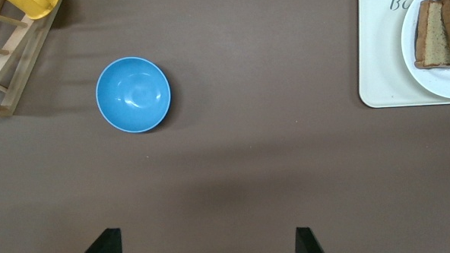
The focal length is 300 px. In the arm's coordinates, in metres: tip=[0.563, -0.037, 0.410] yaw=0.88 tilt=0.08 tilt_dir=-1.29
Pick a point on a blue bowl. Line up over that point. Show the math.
Blue bowl: at (133, 96)
Going straight down, the gripper lands at: (232, 122)
Error right in the picture ~ -0.188 m
Error up in the picture ~ 0.055 m
Picture right, in the arm's axes = (cos(yaw), sin(yaw)) = (cos(0.88), sin(0.88)) = (0.637, 0.771)
Picture up, in the arm's axes = (-sin(yaw), cos(yaw)) = (-0.771, 0.637)
Move = error right * picture right + error up * picture up = -0.188 * (0.637, 0.771) + 0.055 * (-0.771, 0.637) = (-0.162, -0.110) m
Goal = tip + move = (0.563, -0.037) + (-0.162, -0.110) = (0.401, -0.147) m
Distance to move = sqrt((-0.162)**2 + (-0.110)**2) = 0.196 m
Lined up to begin with (within 0.02 m)? 0.196 >= 0.02, so no
